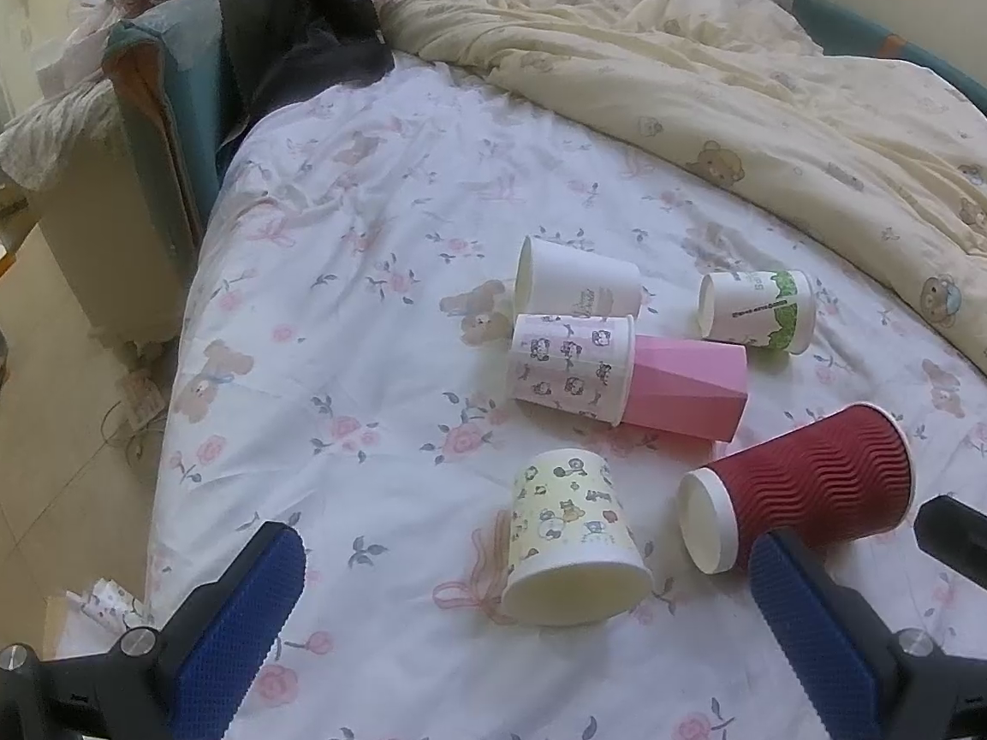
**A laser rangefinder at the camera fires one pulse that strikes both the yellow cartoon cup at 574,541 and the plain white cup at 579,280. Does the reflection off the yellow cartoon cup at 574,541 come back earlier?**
yes

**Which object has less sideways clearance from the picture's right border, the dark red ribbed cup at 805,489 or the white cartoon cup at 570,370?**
the dark red ribbed cup

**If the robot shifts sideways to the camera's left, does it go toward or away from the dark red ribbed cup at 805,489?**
away from

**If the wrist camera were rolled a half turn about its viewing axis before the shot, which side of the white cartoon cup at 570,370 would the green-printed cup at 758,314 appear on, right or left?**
left

